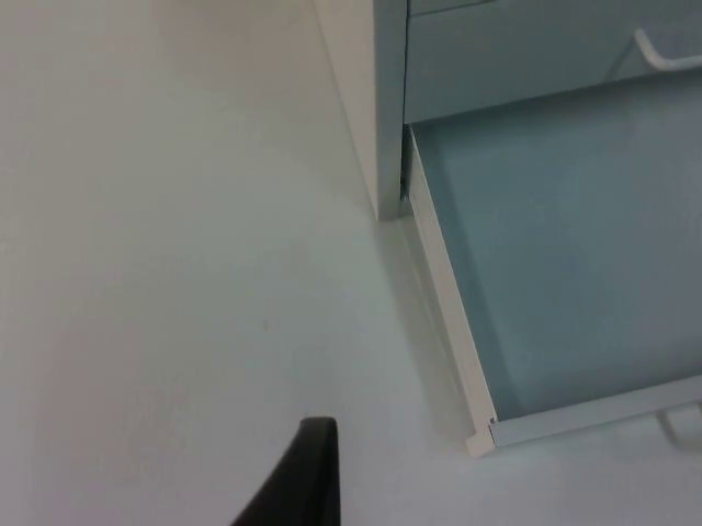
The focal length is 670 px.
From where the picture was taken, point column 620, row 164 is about 46 cm away.
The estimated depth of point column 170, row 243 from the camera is 47 cm.
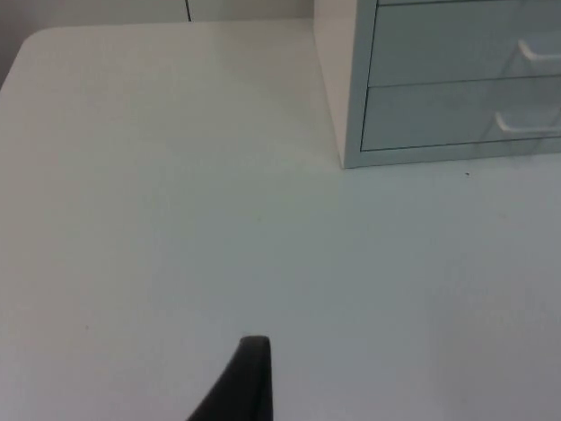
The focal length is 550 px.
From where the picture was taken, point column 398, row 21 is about 44 cm away.
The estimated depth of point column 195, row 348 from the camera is 43 cm.
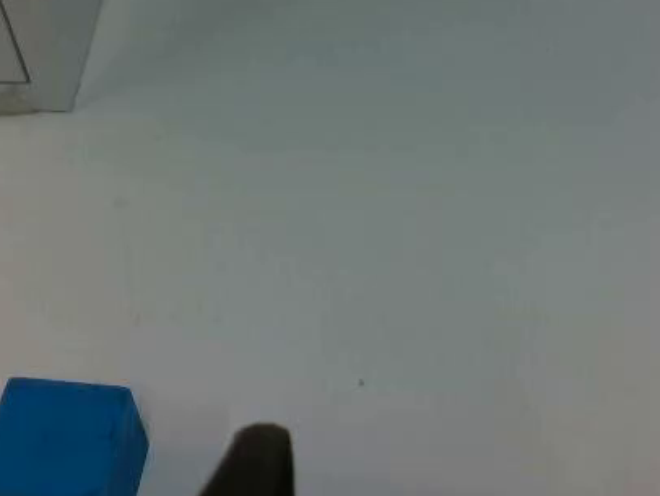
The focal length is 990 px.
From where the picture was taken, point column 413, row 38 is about 59 cm away.
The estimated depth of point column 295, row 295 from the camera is 47 cm.
